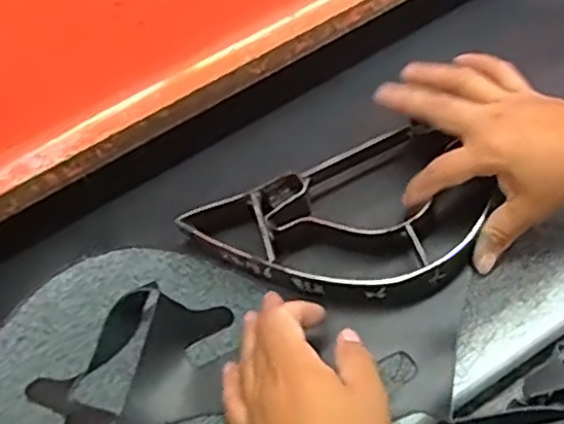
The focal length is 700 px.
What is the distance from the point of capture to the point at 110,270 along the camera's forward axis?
1.724ft

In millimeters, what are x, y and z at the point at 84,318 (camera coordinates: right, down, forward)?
(-131, 73, 509)

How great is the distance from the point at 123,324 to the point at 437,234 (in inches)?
8.79

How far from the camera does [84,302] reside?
0.515m

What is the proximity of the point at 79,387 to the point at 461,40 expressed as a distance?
16.41 inches

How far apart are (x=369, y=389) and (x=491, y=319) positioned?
11.6 centimetres

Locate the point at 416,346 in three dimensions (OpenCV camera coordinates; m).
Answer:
(0.091, 0.088, 0.453)

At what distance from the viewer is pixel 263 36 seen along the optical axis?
0.517m

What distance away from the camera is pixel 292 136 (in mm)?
604

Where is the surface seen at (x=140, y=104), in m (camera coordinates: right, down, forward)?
(-0.094, -0.075, 0.509)

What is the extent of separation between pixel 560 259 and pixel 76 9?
353 mm

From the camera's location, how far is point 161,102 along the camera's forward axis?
508mm

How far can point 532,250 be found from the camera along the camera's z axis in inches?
18.57

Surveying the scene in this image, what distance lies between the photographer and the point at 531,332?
0.446 meters

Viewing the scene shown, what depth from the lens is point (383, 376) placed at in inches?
17.70

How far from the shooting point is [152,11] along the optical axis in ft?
1.558
